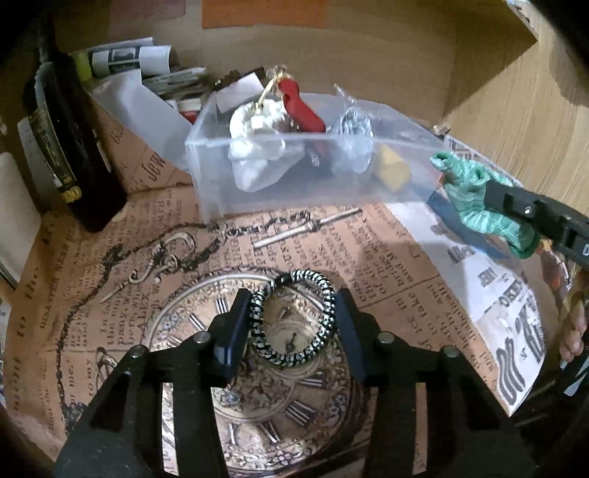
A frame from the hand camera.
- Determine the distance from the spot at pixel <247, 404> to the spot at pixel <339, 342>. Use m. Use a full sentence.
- A string stretched from the spot at pixel <247, 404> to the spot at pixel <339, 342> would measure 0.063 meters.
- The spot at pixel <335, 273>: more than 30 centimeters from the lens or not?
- No.
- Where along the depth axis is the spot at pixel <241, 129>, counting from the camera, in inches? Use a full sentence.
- From the viewpoint of this photo, the spot at pixel <241, 129> is 5.9 inches away.
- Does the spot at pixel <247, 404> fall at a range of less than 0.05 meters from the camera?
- No.
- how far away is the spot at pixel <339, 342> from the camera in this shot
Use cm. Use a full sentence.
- In this image, the depth of the spot at pixel <339, 342> is roughly 12.1 centimeters.
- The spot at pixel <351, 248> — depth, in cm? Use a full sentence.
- The spot at pixel <351, 248> appears at a camera distance of 17.8 centimeters.
